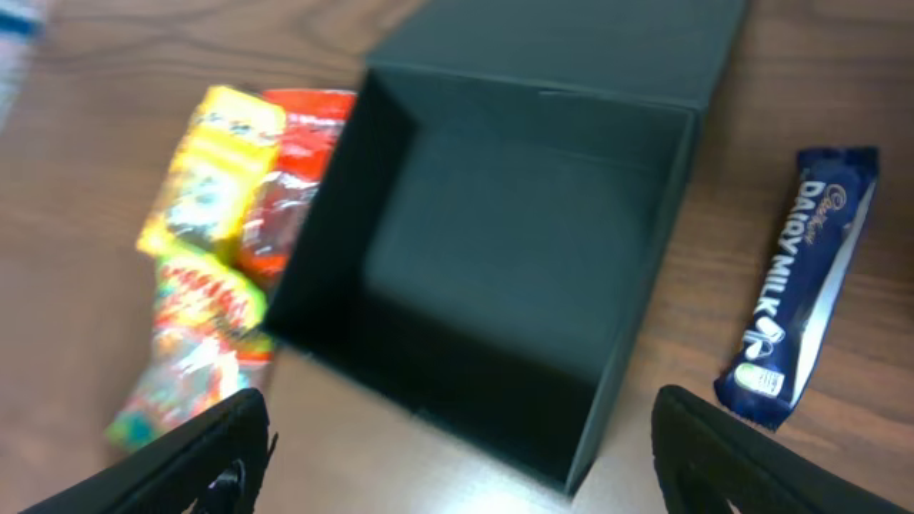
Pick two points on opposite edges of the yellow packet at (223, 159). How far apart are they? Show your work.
Actual size ≈ 13.9 cm
Edges: (188, 241), (251, 96)
Size in the image = sqrt((251 - 188)^2 + (241 - 96)^2) = 158 px
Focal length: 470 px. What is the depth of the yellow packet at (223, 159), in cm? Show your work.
Distance from the camera = focal length * actual size / size in the image = 470 * 13.9 / 158 = 41.3 cm
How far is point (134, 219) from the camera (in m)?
0.471
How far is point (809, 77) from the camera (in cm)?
26.4
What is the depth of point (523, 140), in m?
0.313
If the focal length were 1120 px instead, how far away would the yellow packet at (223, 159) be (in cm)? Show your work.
Distance from the camera = focal length * actual size / size in the image = 1120 * 13.9 / 158 = 98.5 cm
